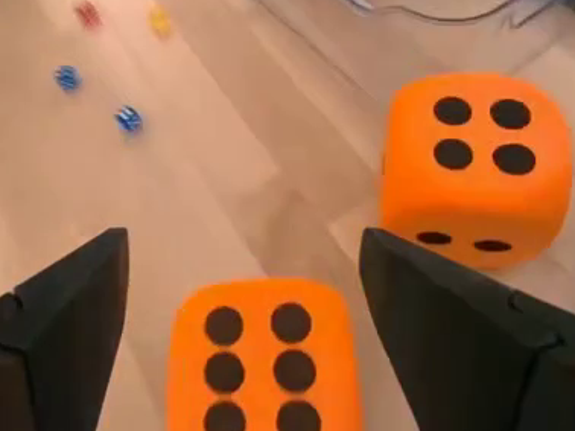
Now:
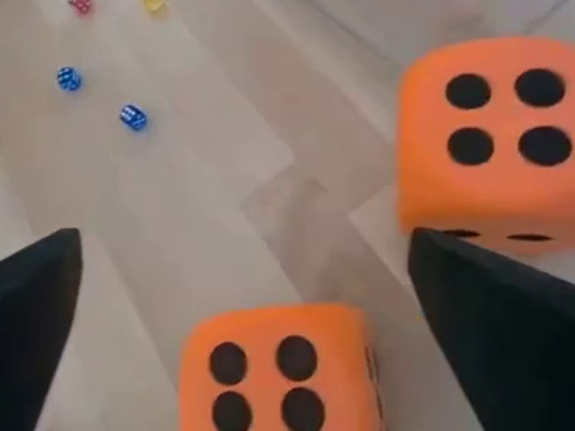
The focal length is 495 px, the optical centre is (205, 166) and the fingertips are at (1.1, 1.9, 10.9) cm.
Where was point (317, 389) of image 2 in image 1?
[309, 351]
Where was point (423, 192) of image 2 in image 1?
[411, 189]
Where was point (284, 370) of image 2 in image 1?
[278, 333]
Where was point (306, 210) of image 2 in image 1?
[287, 218]
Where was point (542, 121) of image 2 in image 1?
[512, 139]
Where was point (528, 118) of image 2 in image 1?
[501, 136]
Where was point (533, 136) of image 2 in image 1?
[504, 150]
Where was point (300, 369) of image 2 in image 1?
[294, 333]
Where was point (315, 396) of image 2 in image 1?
[307, 357]
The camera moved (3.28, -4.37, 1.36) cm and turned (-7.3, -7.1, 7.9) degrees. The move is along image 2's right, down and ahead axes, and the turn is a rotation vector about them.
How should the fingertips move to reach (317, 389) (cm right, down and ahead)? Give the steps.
Match in image 1: (309, 351)
Lens distortion: small
Without the rotation = (309, 351) rotated by (7.3, 7.1, -7.9) degrees = (390, 268)
Shift in y = 268 − 389 = -121 px
Pixels from centre = 268 − 166 = 102 px
Depth = (focal length × move down − pixels from centre × move ahead) / shift = (495 × (-4.37) − 102 × 1.36) / (-121) = (-2163.15 − 138.72) / (-121) = -2301.87 / (-121) = 19.0 cm
Right of the camera = (x − centre x) × depth / focal length = (317 − 205) × 19.0 / 495 = 4.3 cm
Down from the camera = (y − centre y) × depth / focal length = (389 − 166) × 19.0 / 495 = 8.6 cm
Offset = (right, down, depth) − fingertips = (4.3, 8.6, 19.0) − (1.1, 1.9, 10.9) = (3.2, 6.7, 8.1) cm
If I closed now, would that point be between the fingertips? no
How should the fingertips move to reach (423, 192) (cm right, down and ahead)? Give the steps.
Match in image 1: (411, 189)
Lens distortion: small
Without the rotation = (411, 189) rotated by (7.3, 7.1, -7.9) degrees = (486, 90)
Shift in y = 90 − 192 = -102 px
Pixels from centre = 90 − 166 = -76 px
Depth = (focal length × move down − pixels from centre × move ahead) / shift = (495 × (-4.37) − (-76) × 1.36) / (-102) = (-2163.15 − (-103.36)) / (-102) = -2059.79 / (-102) = 20.2 cm
Right of the camera = (x − centre x) × depth / focal length = (423 − 205) × 20.2 / 495 = 8.9 cm
Down from the camera = (y − centre y) × depth / focal length = (192 − 166) × 20.2 / 495 = 1.1 cm
Offset = (right, down, depth) − fingertips = (8.9, 1.1, 20.2) − (1.1, 1.9, 10.9) = (7.8, -0.8, 9.3) cm
If I closed now, would that point be between the fingertips? no
